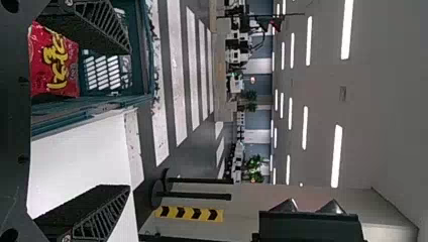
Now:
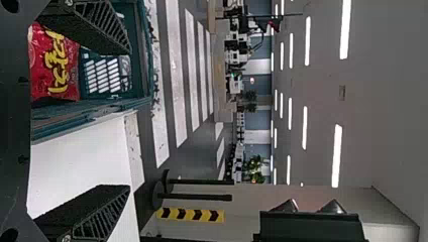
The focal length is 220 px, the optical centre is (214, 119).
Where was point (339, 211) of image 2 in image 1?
[338, 211]
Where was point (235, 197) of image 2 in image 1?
[234, 196]
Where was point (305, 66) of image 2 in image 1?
[306, 66]
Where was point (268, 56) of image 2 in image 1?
[268, 56]
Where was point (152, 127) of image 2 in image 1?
[152, 125]
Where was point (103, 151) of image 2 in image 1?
[102, 149]
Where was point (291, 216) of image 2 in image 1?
[290, 216]
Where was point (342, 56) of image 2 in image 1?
[343, 57]
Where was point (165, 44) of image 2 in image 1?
[165, 43]
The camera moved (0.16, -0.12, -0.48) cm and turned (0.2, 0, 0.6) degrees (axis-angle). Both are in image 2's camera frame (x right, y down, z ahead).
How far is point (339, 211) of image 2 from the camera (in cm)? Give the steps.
Match in image 1: (338, 211)
Lens distortion: small
With the camera's turn undone = (338, 211) rotated by (-0.2, 0, -0.6) degrees = (339, 211)
Parallax in x = 339 - 339 = 0 px, too small to triangulate
Depth by eye ≈ 169.7 cm
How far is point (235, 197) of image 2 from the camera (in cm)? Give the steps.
Match in image 1: (234, 196)
Lens distortion: small
With the camera's turn undone = (234, 196) rotated by (-0.2, 0, -0.6) degrees = (235, 197)
Parallax in x = 235 - 235 = 0 px, too small to triangulate
Depth by eye ≈ 278.4 cm
